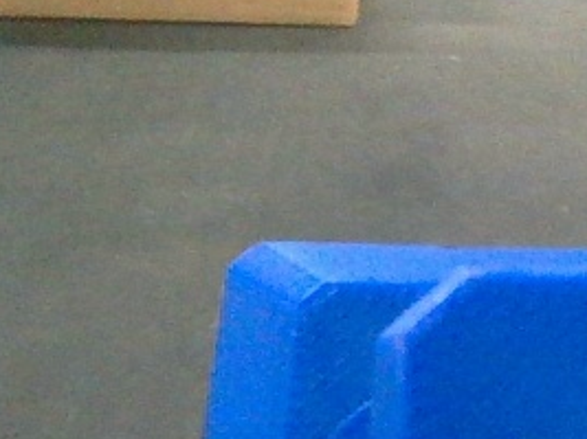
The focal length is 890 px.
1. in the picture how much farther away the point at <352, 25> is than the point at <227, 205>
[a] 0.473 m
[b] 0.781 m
[a] 0.473 m
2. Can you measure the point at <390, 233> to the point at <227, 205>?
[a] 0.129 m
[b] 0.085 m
[a] 0.129 m
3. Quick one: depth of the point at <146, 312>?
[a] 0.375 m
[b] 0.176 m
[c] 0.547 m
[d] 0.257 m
[c] 0.547 m
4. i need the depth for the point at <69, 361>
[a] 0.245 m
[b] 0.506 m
[b] 0.506 m
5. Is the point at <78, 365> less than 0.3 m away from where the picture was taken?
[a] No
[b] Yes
[a] No
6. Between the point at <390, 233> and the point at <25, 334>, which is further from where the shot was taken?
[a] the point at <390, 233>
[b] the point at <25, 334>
[a] the point at <390, 233>
